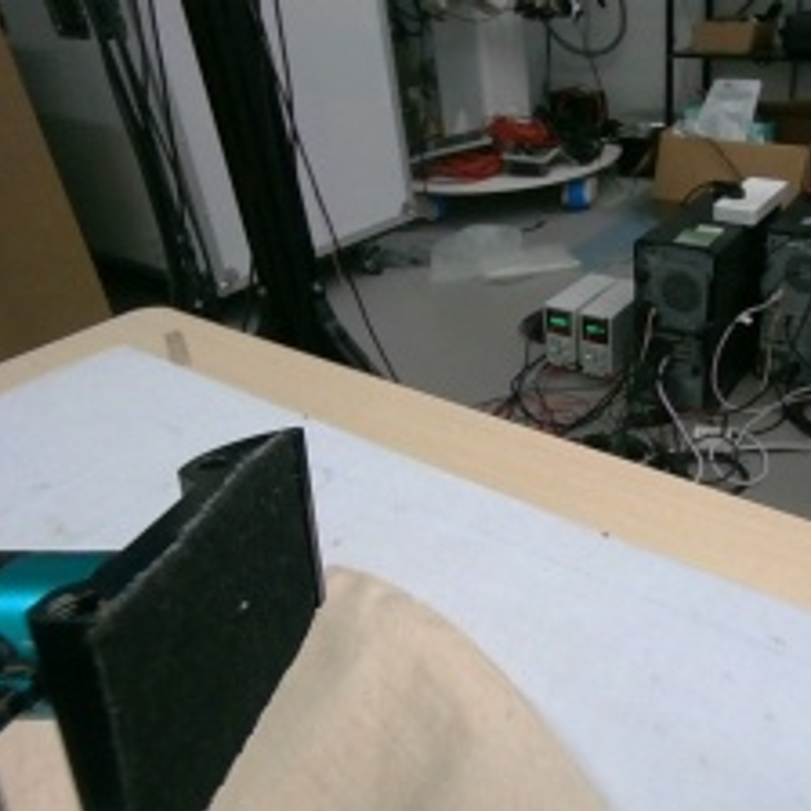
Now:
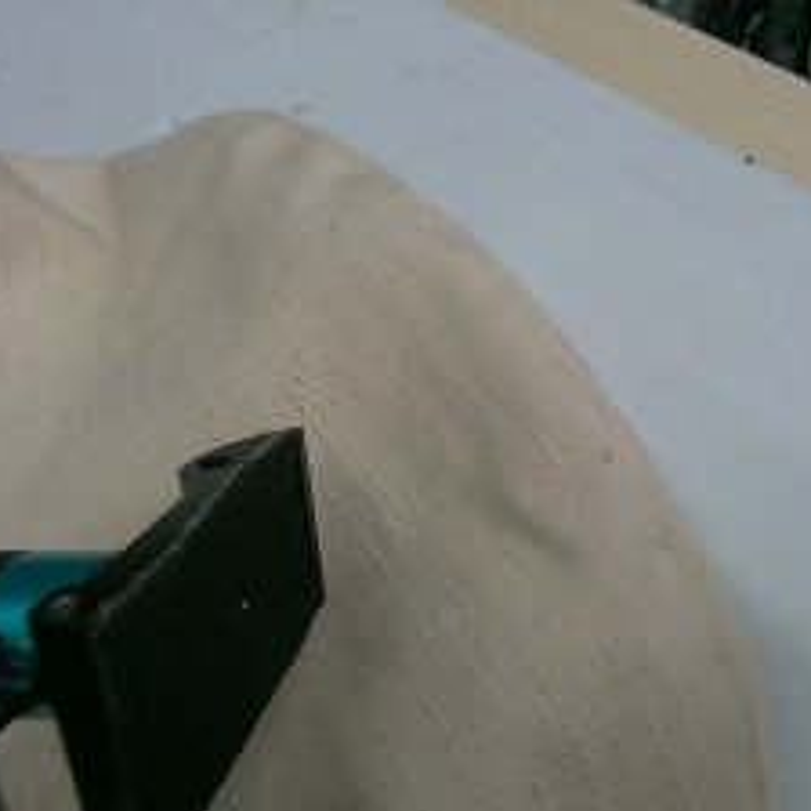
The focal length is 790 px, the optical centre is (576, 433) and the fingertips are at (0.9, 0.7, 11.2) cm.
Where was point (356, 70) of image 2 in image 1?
[367, 512]
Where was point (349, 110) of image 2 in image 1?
[365, 539]
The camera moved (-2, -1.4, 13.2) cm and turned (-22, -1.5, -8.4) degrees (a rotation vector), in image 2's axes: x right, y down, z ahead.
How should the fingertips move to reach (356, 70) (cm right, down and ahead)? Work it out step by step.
Match in image 1: (367, 512)
Lens distortion: small
Corrected for the turn = (367, 512) rotated by (22, 1.5, 8.4) degrees = (394, 172)
Parallax in y = 172 - 70 = 102 px
Pixels from centre = 172 - 433 = -261 px
Depth = (focal length * move down - pixels from centre * move ahead) / parallax = (790 * (-1.4) - (-261) * 13.2) / 102 = (-1106 - (-3445.2)) / 102 = 2339.2 / 102 = 22.9 cm
Right of the camera = (x - centre x) * depth / focal length = (356 - 576) * 22.9 / 790 = -6.4 cm
Down from the camera = (y - centre y) * depth / focal length = (70 - 433) * 22.9 / 790 = -10.5 cm
Offset = (right, down, depth) - fingertips = (-6.4, -10.5, 22.9) - (0.9, 0.7, 11.2) = (-7.3, -11.2, 11.7) cm
Is that point where the fingertips would close? no
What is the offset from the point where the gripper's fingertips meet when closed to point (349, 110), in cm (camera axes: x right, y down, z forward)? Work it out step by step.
Match in image 1: (365, 539)
Lens distortion: small
Corrected for the turn = (365, 539) rotated by (22, 1.5, 8.4) degrees = (390, 200)
Parallax in y = 200 - 110 = 90 px
Pixels from centre = 200 - 433 = -233 px
Depth = (focal length * move down - pixels from centre * move ahead) / parallax = (790 * (-1.4) - (-233) * 13.2) / 90 = (-1106 - (-3075.6)) / 90 = 1969.6 / 90 = 21.9 cm
Right of the camera = (x - centre x) * depth / focal length = (349 - 576) * 21.9 / 790 = -6.3 cm
Down from the camera = (y - centre y) * depth / focal length = (110 - 433) * 21.9 / 790 = -9.0 cm
Offset = (right, down, depth) - fingertips = (-6.3, -9.0, 21.9) - (0.9, 0.7, 11.2) = (-7.2, -9.7, 10.7) cm
Is that point where the fingertips would close? no
